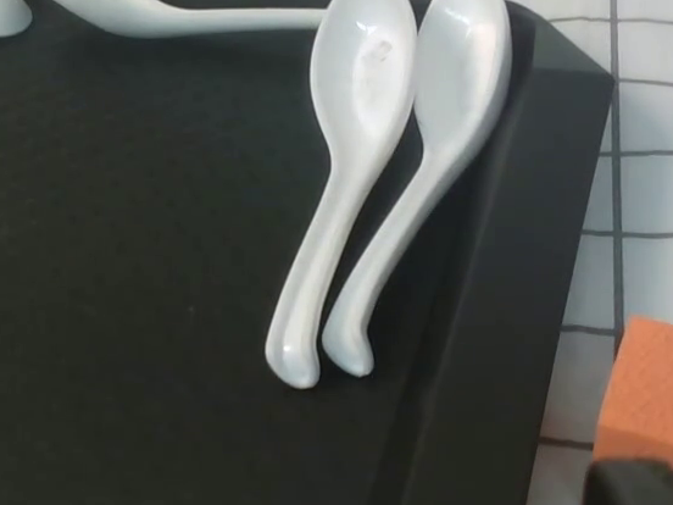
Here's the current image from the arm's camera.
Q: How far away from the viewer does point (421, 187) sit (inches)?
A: Roughly 12.9 in.
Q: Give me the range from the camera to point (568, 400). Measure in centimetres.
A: Roughly 29.7 cm.
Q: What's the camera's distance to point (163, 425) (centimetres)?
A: Roughly 29.0 cm.
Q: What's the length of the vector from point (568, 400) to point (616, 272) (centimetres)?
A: Roughly 5.2 cm.
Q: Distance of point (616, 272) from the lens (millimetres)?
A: Roughly 332 mm.
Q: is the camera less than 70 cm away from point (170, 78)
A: Yes.
